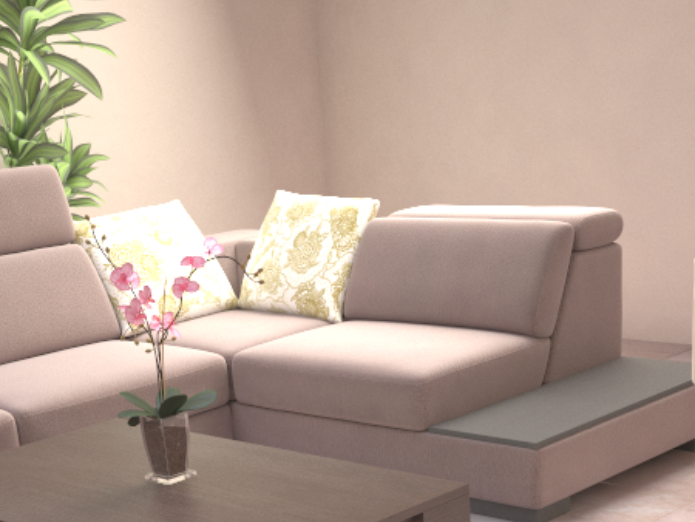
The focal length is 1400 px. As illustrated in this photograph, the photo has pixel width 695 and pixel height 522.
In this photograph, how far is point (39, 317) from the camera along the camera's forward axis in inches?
177

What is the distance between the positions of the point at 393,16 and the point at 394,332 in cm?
257

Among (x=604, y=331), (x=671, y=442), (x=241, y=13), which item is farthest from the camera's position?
(x=241, y=13)

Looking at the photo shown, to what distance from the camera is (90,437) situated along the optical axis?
11.6 feet

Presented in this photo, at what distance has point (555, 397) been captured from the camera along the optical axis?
13.4 ft

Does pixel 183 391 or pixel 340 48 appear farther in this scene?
pixel 340 48

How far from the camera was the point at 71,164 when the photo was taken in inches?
206

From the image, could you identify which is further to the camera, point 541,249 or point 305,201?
point 305,201

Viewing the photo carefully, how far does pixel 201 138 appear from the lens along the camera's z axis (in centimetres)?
643

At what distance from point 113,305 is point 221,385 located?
0.61 metres

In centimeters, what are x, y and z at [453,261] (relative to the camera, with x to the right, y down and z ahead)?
(33, 1, 447)

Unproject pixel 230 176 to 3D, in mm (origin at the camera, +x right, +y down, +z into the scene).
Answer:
(-529, -363, 6571)

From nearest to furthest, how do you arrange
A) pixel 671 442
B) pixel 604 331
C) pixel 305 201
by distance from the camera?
pixel 671 442, pixel 604 331, pixel 305 201

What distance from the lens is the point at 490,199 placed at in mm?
6367

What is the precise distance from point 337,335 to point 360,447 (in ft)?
1.52

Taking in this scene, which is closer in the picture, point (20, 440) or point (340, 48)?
point (20, 440)

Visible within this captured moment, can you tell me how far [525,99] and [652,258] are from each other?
88 cm

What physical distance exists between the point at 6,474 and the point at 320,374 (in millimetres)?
1125

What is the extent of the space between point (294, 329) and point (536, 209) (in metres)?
0.85

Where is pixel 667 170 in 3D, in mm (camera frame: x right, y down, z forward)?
(1250, -331, 5754)

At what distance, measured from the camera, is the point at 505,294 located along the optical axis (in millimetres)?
4301

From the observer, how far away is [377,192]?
6812 millimetres

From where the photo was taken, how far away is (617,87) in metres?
5.87
